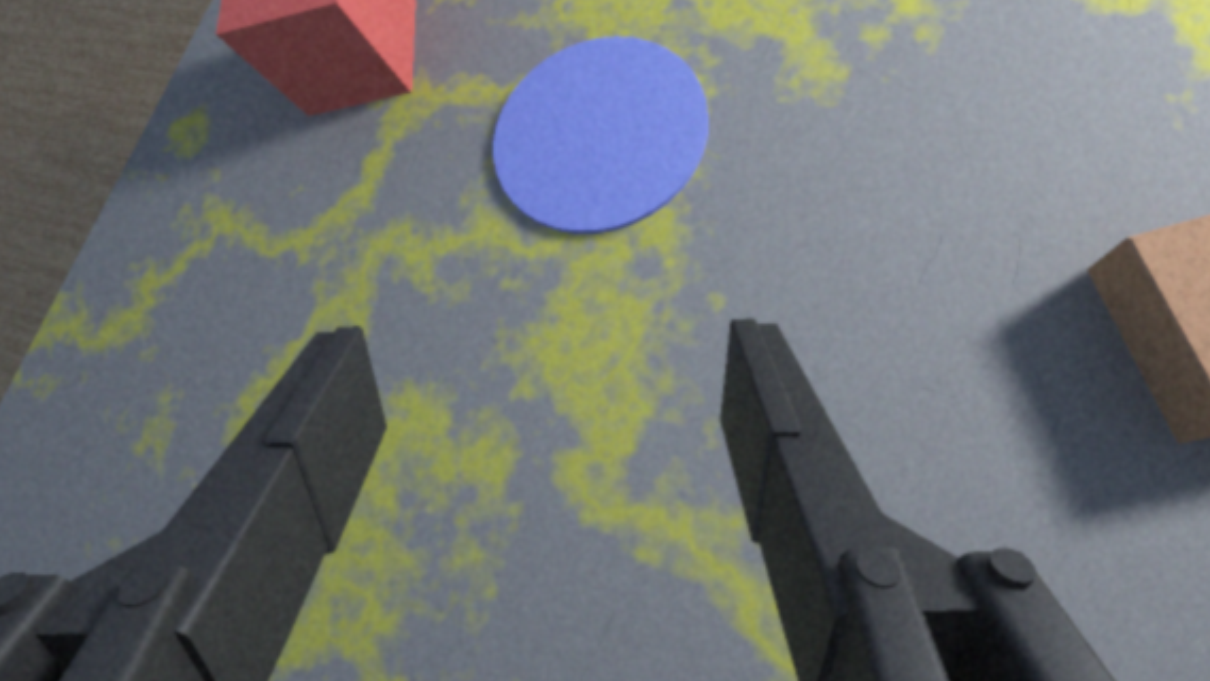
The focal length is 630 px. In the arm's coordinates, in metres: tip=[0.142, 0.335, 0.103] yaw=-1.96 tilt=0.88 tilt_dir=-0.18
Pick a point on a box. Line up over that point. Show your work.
Box: at (1208, 318)
Spot straight below the gripper: (658, 447)
Offset right in the picture ≈ 0.173 m
Offset up in the picture ≈ 0.027 m
Picture right, in the arm's axes = (cos(yaw), sin(yaw)) = (cos(-1.96), sin(-1.96)) = (-0.379, -0.925)
Picture up, in the arm's axes = (-sin(yaw), cos(yaw)) = (0.925, -0.379)
Move = offset right · picture right + offset up · picture up = 0.173 · (-0.379, -0.925) + 0.027 · (0.925, -0.379) = (-0.041, -0.170) m
New position = tip + move = (0.142, 0.335) + (-0.041, -0.170) = (0.101, 0.165) m
Length of the move = √((-0.041)² + (-0.170)²) = 0.175 m
Lined up to begin with (within 0.02 m)? 0.175 ≥ 0.02, so no
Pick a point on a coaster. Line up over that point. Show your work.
Coaster: at (600, 135)
Spot straight below the gripper: (658, 447)
Offset right in the picture ≈ -0.019 m
Offset up in the picture ≈ 0.142 m
Picture right, in the arm's axes = (cos(yaw), sin(yaw)) = (cos(-1.96), sin(-1.96)) = (-0.379, -0.925)
Picture up, in the arm's axes = (-sin(yaw), cos(yaw)) = (0.925, -0.379)
Move = offset right · picture right + offset up · picture up = -0.019 · (-0.379, -0.925) + 0.142 · (0.925, -0.379) = (0.139, -0.036) m
New position = tip + move = (0.142, 0.335) + (0.139, -0.036) = (0.281, 0.299) m
Length of the move = √(0.139² + (-0.036)²) = 0.144 m
Lined up to begin with (within 0.02 m)? 0.144 ≥ 0.02, so no
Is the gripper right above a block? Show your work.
Block: at (320, 9)
Spot straight below the gripper: (658, 447)
Offset right in the picture ≈ -0.130 m
Offset up in the picture ≈ 0.189 m
Picture right, in the arm's axes = (cos(yaw), sin(yaw)) = (cos(-1.96), sin(-1.96)) = (-0.379, -0.925)
Picture up, in the arm's axes = (-sin(yaw), cos(yaw)) = (0.925, -0.379)
Move = offset right · picture right + offset up · picture up = -0.130 · (-0.379, -0.925) + 0.189 · (0.925, -0.379) = (0.224, 0.049) m
New position = tip + move = (0.142, 0.335) + (0.224, 0.049) = (0.366, 0.384) m
Length of the move = √(0.224² + 0.049²) = 0.229 m
Lined up (within 0.02 m)? 0.229 ≥ 0.02, so no
